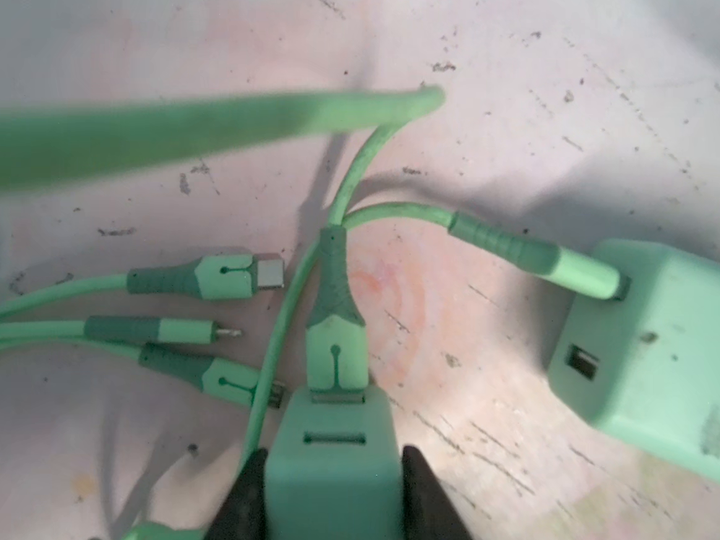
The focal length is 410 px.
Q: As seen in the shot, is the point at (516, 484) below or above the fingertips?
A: Below.
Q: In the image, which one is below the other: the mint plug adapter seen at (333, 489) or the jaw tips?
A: The mint plug adapter seen at (333, 489).
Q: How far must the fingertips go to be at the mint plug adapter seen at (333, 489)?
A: 0.022 meters.
